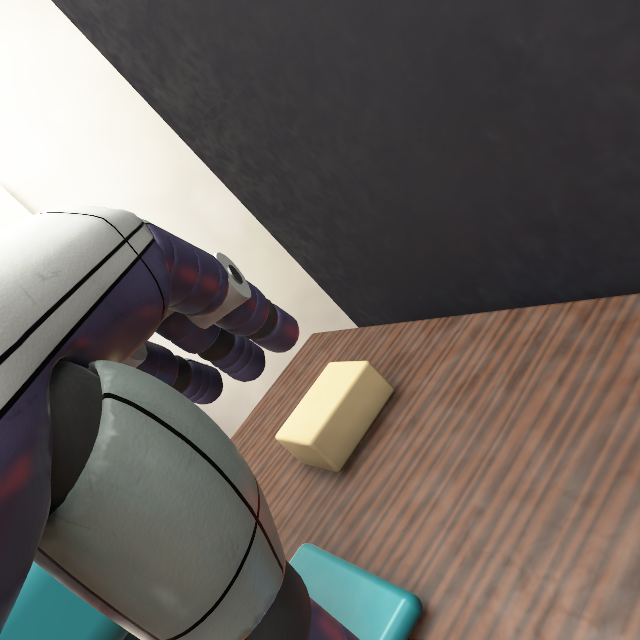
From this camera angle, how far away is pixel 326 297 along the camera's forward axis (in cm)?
279.5

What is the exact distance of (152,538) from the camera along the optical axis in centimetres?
7.9

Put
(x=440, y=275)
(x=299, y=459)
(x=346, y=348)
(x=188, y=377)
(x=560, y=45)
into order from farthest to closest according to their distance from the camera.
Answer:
1. (x=346, y=348)
2. (x=440, y=275)
3. (x=299, y=459)
4. (x=560, y=45)
5. (x=188, y=377)

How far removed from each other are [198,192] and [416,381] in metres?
1.753

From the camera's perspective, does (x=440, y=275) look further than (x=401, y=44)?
Yes

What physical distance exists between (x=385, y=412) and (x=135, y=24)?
0.861 meters

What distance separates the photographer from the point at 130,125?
2.405 metres

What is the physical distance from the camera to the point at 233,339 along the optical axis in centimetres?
20.0

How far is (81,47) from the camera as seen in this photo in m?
2.335

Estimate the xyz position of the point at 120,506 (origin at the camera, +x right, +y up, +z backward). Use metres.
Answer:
(-0.025, -0.024, -0.077)

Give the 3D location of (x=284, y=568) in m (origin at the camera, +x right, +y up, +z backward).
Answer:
(-0.006, -0.040, -0.098)

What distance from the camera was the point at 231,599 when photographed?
0.287 ft

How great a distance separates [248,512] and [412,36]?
2.760ft

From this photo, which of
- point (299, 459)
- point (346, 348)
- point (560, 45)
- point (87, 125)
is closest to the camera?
point (560, 45)

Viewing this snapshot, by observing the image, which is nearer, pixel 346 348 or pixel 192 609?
pixel 192 609

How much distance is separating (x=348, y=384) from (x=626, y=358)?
0.431 meters

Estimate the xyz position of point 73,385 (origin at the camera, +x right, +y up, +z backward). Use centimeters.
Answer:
(-3.2, -0.9, -8.0)

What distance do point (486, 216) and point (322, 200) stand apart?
368 millimetres

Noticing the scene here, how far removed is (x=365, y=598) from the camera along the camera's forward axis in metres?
0.702

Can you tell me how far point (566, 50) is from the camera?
705 mm

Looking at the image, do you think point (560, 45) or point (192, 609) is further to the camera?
point (560, 45)

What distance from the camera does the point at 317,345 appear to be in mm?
1471

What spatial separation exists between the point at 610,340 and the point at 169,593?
0.794m
